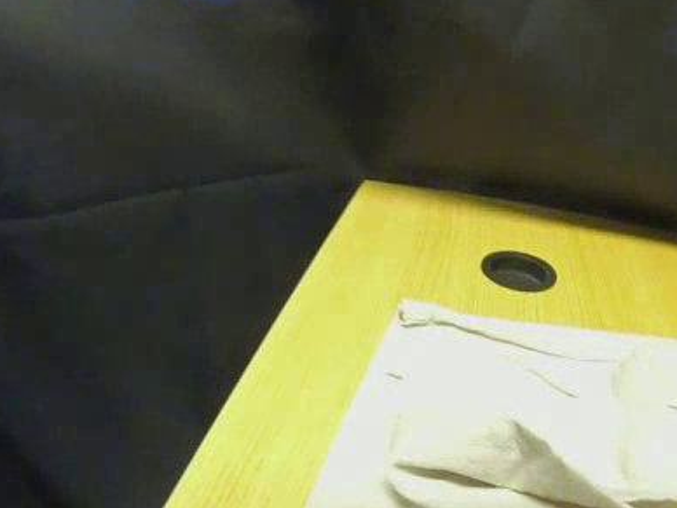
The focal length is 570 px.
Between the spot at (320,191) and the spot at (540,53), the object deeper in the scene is the spot at (320,191).
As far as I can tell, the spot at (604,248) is 403 millimeters from the camera.
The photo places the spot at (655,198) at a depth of 407 millimeters.
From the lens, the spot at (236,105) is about 417 millimeters away.
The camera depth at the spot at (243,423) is 225 millimeters.
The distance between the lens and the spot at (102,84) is 383 millimeters.
